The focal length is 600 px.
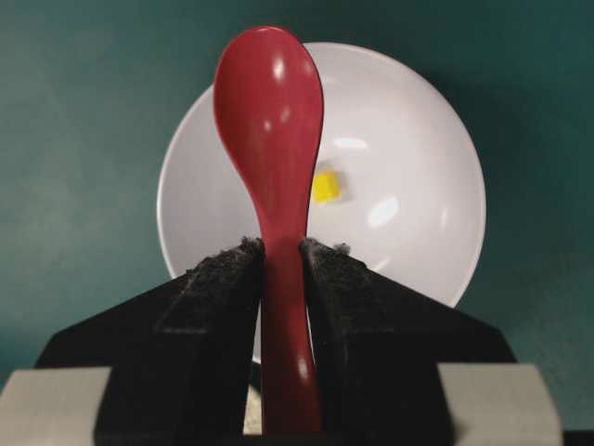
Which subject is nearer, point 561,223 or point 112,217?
point 561,223

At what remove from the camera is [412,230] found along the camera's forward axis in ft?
1.022

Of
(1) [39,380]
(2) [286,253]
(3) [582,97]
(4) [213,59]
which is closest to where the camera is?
(1) [39,380]

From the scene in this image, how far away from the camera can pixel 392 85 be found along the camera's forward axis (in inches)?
11.31

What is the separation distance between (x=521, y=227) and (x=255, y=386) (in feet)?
0.574

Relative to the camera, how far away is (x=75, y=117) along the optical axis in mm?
380

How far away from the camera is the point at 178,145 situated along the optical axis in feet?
0.979

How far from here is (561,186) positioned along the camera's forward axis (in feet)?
1.044

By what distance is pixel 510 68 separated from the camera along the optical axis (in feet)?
1.057

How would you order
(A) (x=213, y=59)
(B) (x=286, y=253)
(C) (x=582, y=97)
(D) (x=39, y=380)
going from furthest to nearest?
(A) (x=213, y=59)
(C) (x=582, y=97)
(B) (x=286, y=253)
(D) (x=39, y=380)

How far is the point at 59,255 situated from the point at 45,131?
3.13 inches

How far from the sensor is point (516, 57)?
1.055 ft

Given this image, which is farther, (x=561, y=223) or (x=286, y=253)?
(x=561, y=223)

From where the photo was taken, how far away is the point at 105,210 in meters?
0.378

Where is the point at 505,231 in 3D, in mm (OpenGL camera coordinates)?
(114, 0, -325)

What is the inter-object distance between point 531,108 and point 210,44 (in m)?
0.186

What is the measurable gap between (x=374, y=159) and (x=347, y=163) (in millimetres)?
15

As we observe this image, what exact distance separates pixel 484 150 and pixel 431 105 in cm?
6.5

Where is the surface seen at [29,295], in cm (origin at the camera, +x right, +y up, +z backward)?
(-17.2, -4.1, -39.3)

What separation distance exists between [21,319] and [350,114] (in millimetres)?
251

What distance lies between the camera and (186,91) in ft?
1.192

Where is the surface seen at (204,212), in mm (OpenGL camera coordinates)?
(-47, 10, -318)

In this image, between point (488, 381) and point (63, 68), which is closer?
point (488, 381)
